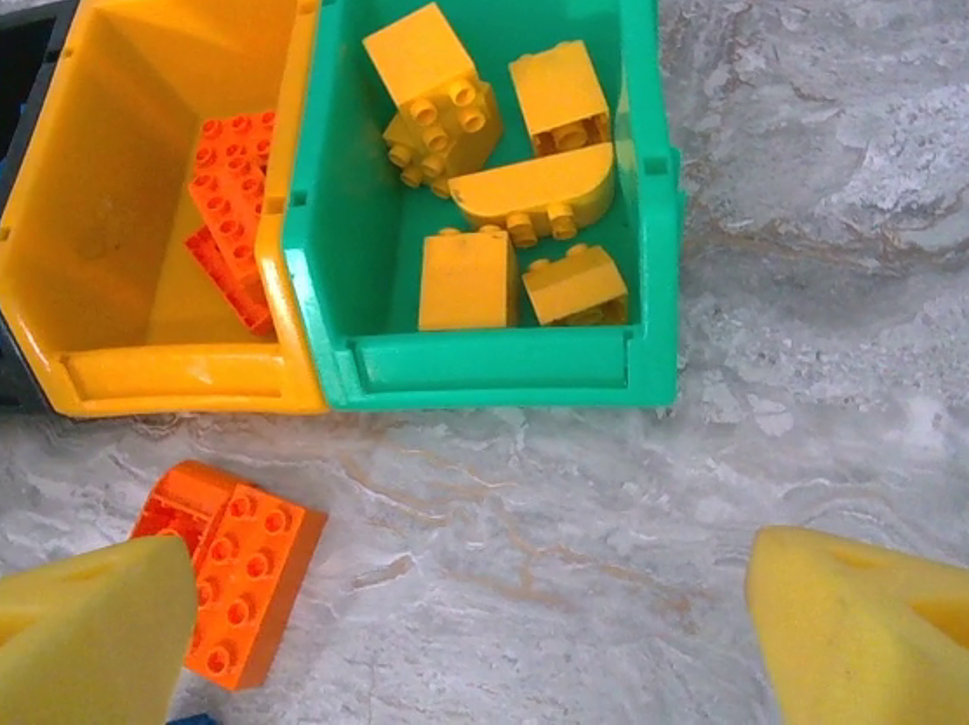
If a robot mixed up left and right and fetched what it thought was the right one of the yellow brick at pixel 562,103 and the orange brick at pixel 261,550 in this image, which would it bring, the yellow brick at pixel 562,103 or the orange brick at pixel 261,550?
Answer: The orange brick.
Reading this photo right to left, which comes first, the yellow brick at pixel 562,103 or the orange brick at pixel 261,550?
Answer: The yellow brick.
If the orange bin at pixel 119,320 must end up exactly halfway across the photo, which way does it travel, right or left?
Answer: Right.
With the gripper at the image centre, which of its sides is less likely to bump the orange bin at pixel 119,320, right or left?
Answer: Right.
